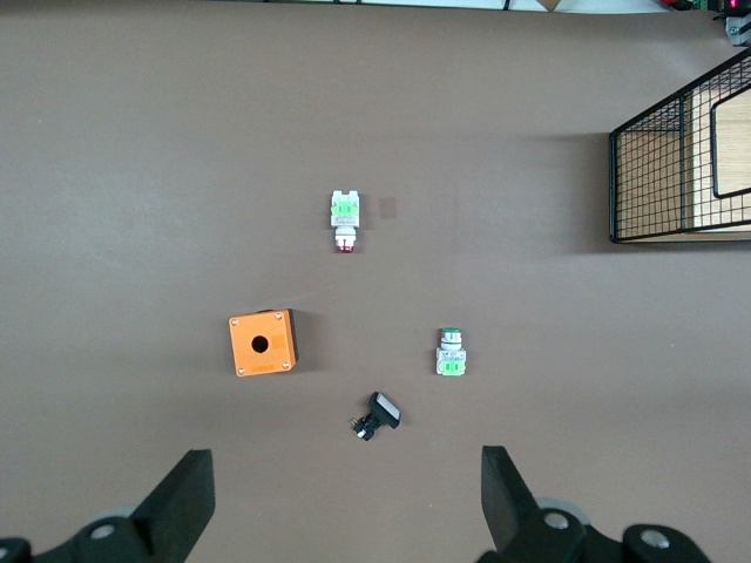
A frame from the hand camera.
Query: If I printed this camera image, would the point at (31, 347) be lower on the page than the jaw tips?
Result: no
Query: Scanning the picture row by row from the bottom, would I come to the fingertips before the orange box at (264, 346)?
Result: yes
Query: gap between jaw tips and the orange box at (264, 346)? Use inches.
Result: 17.7 in
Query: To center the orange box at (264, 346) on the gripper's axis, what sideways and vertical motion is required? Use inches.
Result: left: 5.5 in and down: 2.1 in
